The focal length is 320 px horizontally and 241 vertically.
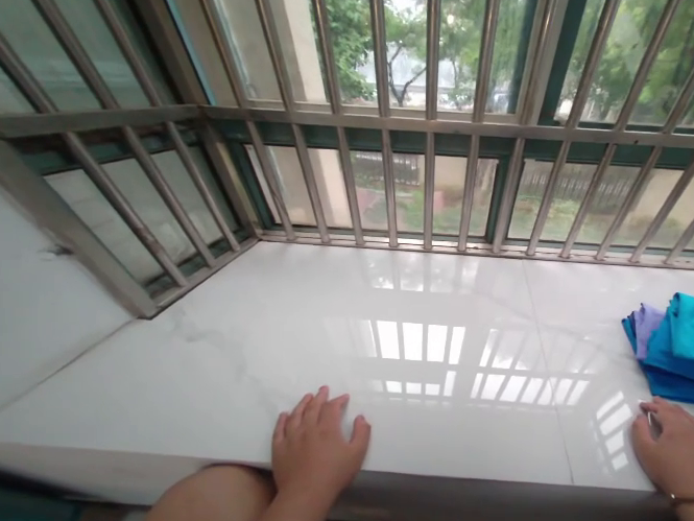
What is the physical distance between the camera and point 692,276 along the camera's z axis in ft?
2.145

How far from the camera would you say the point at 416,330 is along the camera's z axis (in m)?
1.328

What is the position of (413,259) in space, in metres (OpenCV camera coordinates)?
(0.202, -0.007, 0.979)

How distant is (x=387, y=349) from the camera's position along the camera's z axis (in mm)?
1487

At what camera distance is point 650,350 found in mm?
424

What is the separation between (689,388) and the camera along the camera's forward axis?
1.253ft

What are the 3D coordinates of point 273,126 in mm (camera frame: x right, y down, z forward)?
(-150, -401, 851)

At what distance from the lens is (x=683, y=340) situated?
15.12 inches

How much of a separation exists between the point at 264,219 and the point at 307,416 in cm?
80.8

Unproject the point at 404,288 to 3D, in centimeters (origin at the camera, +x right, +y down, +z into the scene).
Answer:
(19.7, 12.6, 110.9)

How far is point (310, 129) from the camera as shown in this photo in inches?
33.53

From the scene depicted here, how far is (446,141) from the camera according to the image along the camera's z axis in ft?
2.458

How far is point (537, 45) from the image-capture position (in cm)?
53.9
